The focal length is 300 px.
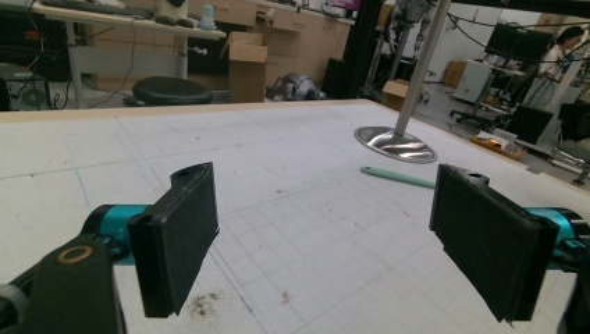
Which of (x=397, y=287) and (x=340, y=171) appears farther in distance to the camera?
(x=340, y=171)

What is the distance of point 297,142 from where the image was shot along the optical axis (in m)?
0.458

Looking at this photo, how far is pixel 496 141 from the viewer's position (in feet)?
8.129

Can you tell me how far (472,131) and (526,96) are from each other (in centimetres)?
63.1

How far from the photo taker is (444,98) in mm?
3768

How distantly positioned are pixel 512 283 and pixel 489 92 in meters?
4.093

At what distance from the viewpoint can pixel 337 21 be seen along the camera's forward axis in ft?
9.751

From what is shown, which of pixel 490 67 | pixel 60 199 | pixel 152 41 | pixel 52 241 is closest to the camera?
pixel 52 241

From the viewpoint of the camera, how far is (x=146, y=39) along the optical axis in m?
1.933

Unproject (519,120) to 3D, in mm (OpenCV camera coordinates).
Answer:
(2104, -419, 2783)

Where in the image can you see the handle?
(397,177)

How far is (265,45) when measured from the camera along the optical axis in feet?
8.068

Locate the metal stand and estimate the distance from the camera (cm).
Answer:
(395,144), 50.9 cm

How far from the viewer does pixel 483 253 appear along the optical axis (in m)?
0.075

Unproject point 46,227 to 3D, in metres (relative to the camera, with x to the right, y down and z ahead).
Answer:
(-0.183, 0.046, 0.221)

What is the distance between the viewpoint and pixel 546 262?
0.203 feet

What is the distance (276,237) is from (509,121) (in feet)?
10.998

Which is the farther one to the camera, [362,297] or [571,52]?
[571,52]
